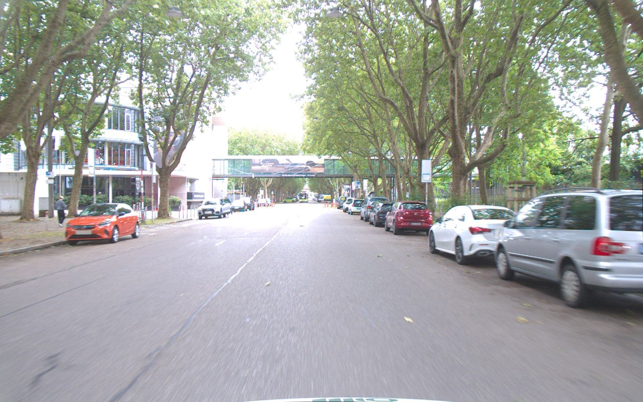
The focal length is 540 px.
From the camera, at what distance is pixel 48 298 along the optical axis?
28.0 ft

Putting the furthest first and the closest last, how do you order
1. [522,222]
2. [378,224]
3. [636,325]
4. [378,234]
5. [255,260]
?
1. [378,224]
2. [378,234]
3. [255,260]
4. [522,222]
5. [636,325]

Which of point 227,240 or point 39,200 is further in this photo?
point 39,200

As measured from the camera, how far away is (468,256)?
13.2 metres

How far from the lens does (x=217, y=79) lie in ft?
138

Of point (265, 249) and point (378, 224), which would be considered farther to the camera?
point (378, 224)

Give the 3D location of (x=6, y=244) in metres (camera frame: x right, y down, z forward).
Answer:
(-10.74, 1.48, 18.13)

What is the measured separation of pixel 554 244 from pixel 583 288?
1025mm

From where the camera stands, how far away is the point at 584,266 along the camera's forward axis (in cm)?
790

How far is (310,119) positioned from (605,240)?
45.6m

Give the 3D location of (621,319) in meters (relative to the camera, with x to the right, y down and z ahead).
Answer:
(4.00, 1.57, 7.34)

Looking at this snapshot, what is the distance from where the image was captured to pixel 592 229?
7.85m

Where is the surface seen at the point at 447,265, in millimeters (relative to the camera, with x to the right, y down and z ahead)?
(2977, 1576, 13278)

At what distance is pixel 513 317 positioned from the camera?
7.28 m

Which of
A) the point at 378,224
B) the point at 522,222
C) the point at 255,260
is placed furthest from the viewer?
the point at 378,224

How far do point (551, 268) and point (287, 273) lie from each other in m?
5.07

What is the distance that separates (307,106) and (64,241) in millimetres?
33447

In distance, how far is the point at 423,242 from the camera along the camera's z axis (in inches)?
804

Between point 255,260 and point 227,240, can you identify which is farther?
point 227,240

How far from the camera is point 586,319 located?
23.9 feet

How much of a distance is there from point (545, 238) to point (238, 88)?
4030 cm

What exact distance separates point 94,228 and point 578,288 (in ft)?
54.7

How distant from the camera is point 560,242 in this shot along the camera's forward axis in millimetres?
8578
